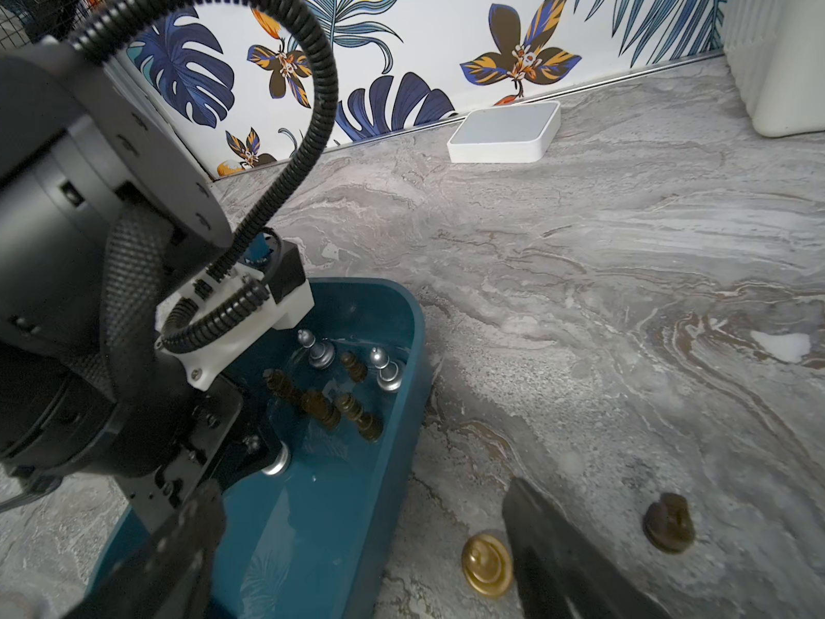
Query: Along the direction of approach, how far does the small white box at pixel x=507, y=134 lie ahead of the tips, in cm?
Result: 34.7 cm forward.
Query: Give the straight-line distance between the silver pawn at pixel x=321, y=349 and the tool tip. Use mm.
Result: Distance is 217 mm.
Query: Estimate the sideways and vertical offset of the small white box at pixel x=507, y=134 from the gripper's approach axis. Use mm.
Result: The gripper should go 148 mm to the right and 73 mm up.
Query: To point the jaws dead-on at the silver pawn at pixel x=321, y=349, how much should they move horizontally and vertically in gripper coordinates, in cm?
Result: The in-plane displacement from the gripper axis to the silver pawn at pixel x=321, y=349 amounts to 4.2 cm to the left and 8.4 cm down.
